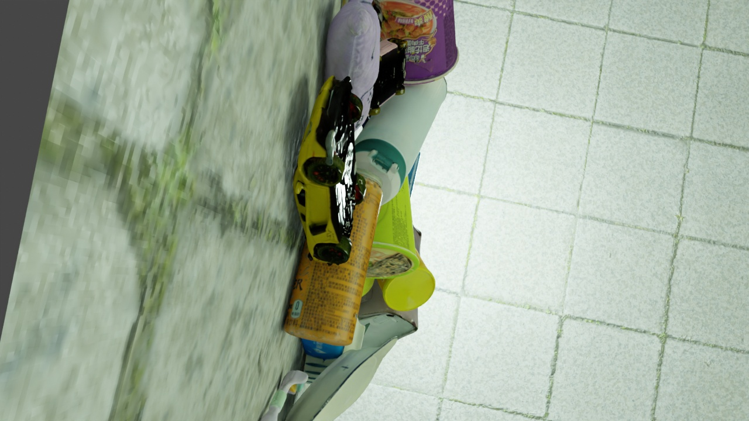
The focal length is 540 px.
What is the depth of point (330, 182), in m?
0.345
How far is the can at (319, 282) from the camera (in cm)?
45.8
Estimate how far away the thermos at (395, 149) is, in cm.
58.8
